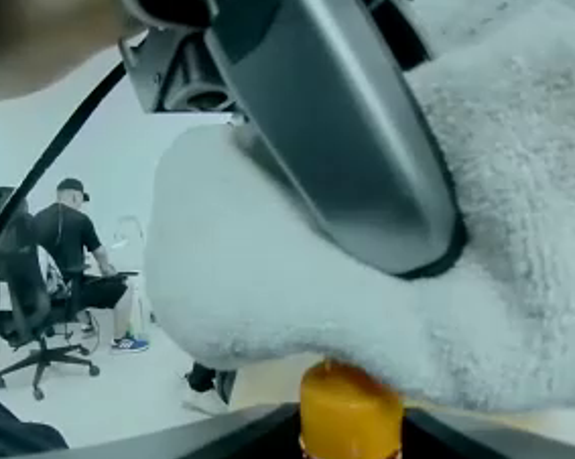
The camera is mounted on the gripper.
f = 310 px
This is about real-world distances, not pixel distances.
The spot at <135, 122> and the spot at <126, 116> are 0.12 m apart.
Relative to the camera, the spot at <90, 179> sits at a depth of 2.89 m.
The distance between the lens and the spot at <116, 124> is 2.90 m.
The camera sees the spot at <173, 122> at a depth of 2.91 m.
The spot at <126, 116> has a depth from the camera of 2.90 m.
